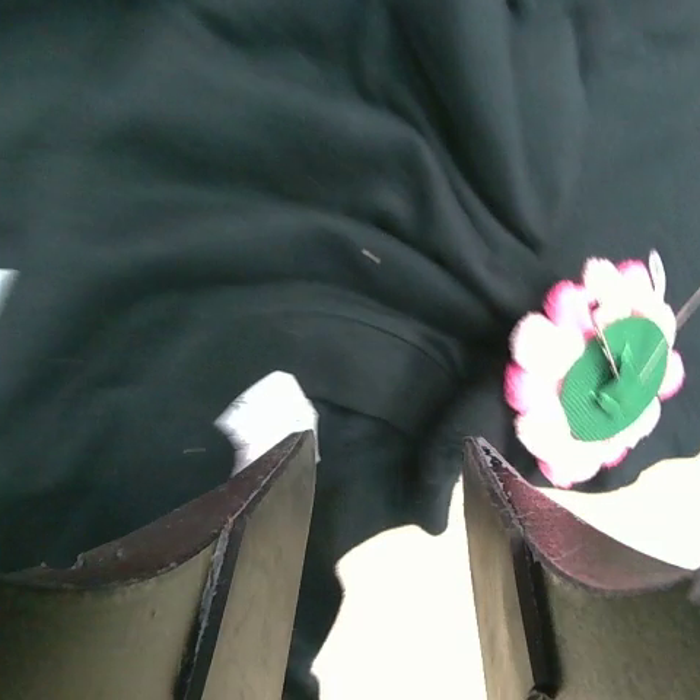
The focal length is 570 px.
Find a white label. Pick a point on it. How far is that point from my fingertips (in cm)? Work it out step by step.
Where the fingertips would meet: pixel (387, 448), depth: about 14.8 cm
White label: pixel (267, 413), depth: about 16.1 cm
Forward = object depth - fingertip depth = 16.1 - 14.8 = 1.3 cm
Right of the fingertips: about -3.5 cm
Down from the fingertips: about -0.8 cm
Distance = sqrt(forward^2 + right^2 + down^2) = sqrt(1.3^2 + (-3.5)^2 + (-0.8)^2) = 3.8 cm
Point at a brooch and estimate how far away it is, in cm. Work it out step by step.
Location: (603, 372)
Opposite edges: (521, 441), (664, 297)
Apparent size = sqrt((664 - 521)^2 + (441 - 297)^2) = 203 px
Physical size: about 6.3 cm
Depth = focal length * physical size / apparent size = 570 * 6.3 / 203 = 17.7 cm
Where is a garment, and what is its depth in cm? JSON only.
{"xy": [235, 190], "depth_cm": 13.6}
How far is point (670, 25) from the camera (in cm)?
22.1
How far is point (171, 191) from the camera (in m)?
0.13
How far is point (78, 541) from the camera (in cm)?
14.0
